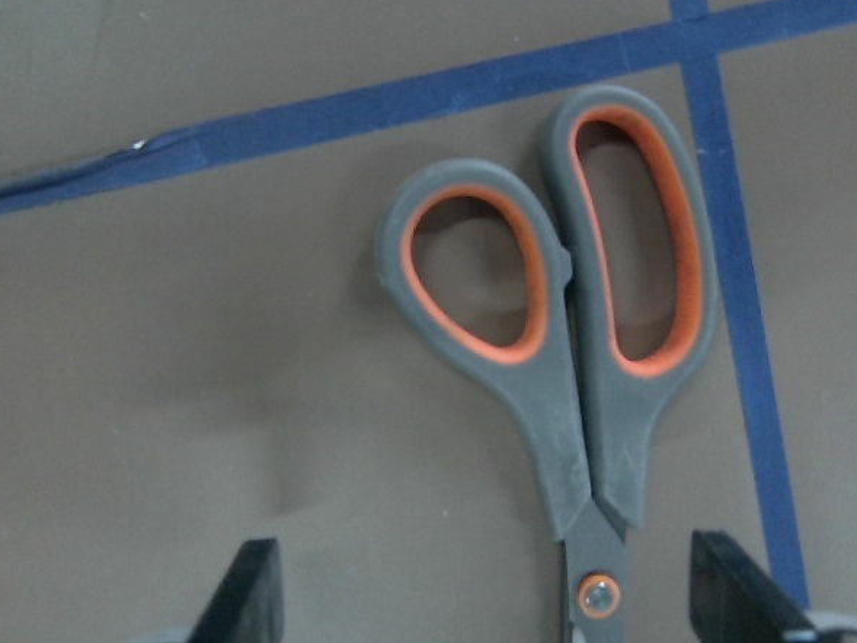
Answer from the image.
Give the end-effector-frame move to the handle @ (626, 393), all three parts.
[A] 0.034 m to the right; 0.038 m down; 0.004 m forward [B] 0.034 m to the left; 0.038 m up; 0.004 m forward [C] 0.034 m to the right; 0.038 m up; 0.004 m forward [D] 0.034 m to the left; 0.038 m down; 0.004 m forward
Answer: C
